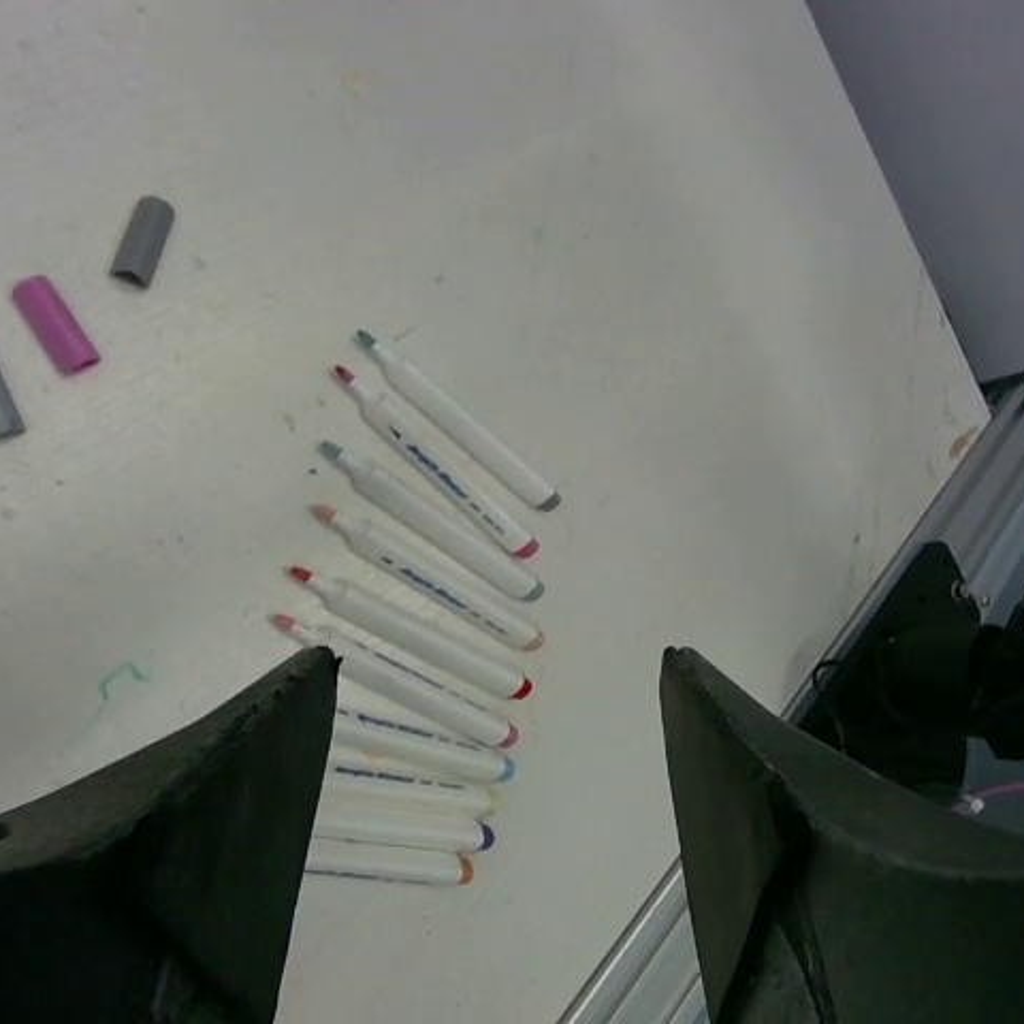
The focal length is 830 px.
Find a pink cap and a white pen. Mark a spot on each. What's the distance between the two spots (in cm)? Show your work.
Pink cap: pixel (37, 297), depth ≈ 26.4 cm
White pen: pixel (406, 378), depth ≈ 33.9 cm
Difference in the image plane ≈ 10.6 cm
Depth difference = 33.9 - 26.4 = 7.5 cm
Straight-line distance = √(difference in the image plane² + depth difference²) = √(10.6² + 7.5²) = 13.0 cm
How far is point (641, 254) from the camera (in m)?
0.43
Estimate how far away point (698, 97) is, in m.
0.47
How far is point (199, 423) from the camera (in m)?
0.29
